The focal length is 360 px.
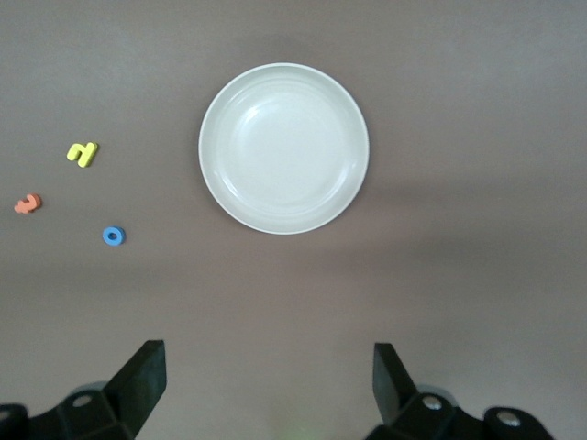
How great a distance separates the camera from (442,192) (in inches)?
18.08

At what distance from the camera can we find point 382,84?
42.1cm

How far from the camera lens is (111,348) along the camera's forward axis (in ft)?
1.69

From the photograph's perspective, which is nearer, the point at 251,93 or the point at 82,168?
the point at 251,93

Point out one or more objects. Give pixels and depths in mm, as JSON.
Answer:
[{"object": "beige plate", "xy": [284, 148], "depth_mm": 435}]

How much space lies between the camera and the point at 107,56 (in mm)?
406

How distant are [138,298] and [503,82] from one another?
54.9 centimetres

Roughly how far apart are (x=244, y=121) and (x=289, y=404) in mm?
429

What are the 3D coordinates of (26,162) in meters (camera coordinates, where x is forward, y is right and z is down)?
(0.437, -0.336, -0.073)

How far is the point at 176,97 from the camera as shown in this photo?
1.379 ft

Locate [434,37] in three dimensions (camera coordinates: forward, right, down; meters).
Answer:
(0.408, 0.160, -0.214)

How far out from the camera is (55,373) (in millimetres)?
526

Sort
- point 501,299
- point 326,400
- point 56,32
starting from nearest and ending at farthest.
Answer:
point 56,32
point 501,299
point 326,400

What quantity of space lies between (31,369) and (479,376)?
2.216ft

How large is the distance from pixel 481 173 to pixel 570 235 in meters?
0.16

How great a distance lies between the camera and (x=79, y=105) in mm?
420

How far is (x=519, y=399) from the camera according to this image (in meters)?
0.56

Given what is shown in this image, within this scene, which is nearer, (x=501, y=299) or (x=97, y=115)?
(x=97, y=115)
